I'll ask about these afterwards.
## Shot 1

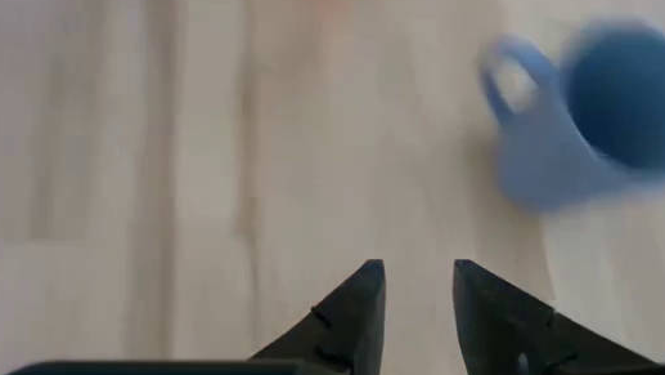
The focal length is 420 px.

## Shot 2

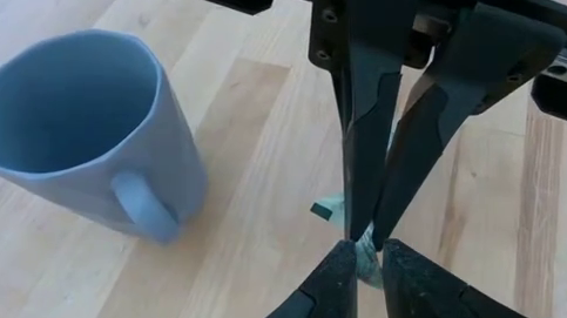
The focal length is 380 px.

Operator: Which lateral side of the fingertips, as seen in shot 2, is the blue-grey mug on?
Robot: left
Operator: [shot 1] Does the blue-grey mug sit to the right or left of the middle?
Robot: right
